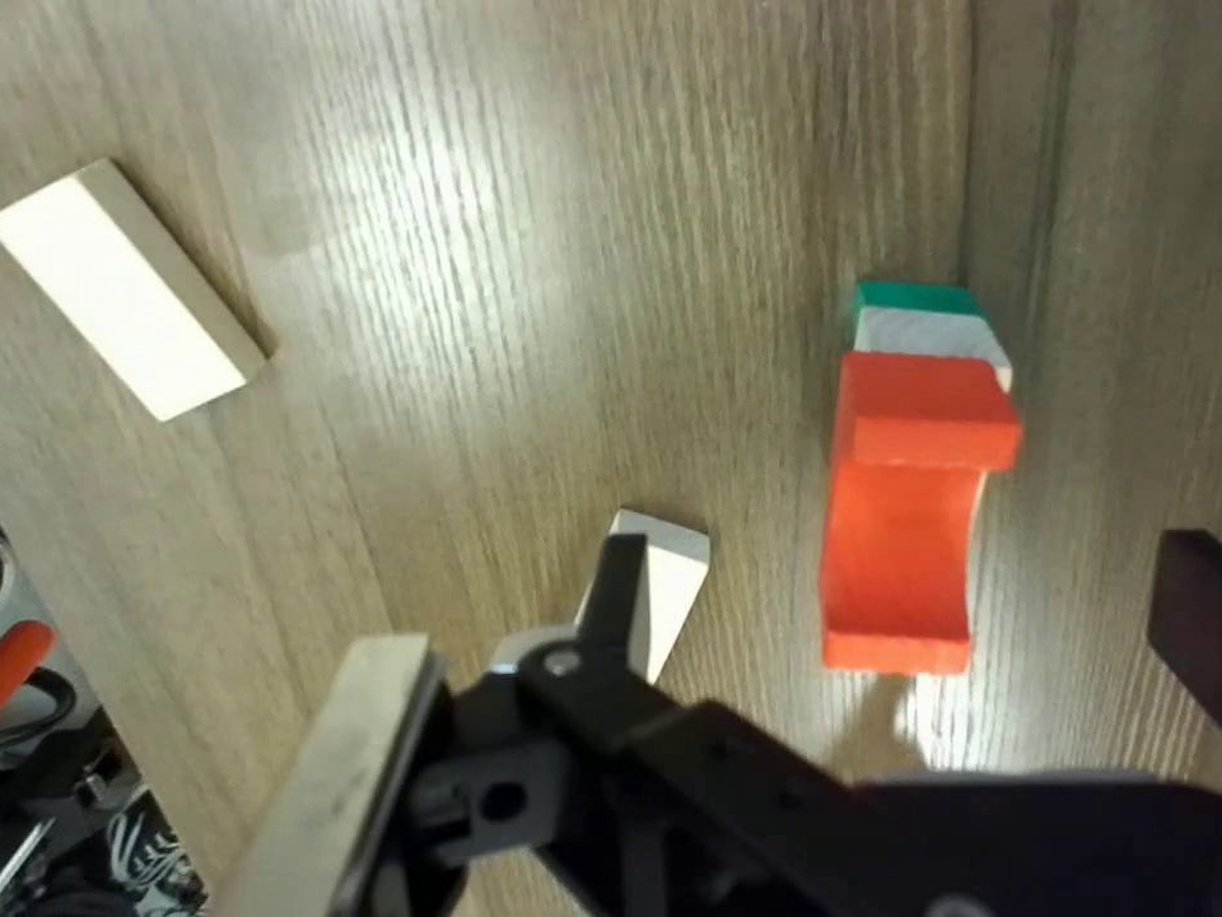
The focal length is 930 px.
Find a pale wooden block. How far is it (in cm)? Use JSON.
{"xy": [80, 233], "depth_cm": 21.8}
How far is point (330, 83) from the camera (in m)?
0.216
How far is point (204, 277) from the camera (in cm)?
23.9
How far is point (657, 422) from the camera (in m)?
0.262
